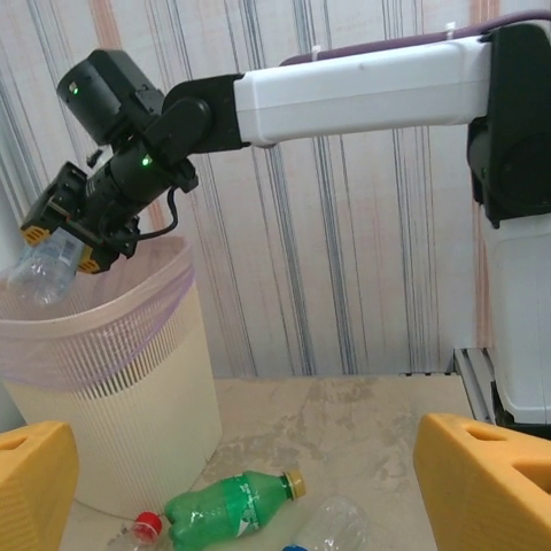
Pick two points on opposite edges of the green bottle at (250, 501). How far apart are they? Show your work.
True span ≈ 15.8 cm
Edges: (170, 529), (303, 483)
Span in pixels = sqrt((303 - 170)^2 + (529 - 483)^2) = 141 px
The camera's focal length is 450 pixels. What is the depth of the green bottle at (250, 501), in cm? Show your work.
Distance = focal length * true span / span in pixels = 450 * 15.8 / 141 = 50.4 cm
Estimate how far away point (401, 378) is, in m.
0.712
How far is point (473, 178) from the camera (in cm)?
37.7
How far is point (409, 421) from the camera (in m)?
0.622
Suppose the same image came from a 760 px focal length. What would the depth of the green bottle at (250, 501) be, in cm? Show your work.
Distance = focal length * true span / span in pixels = 760 * 15.8 / 141 = 85.2 cm
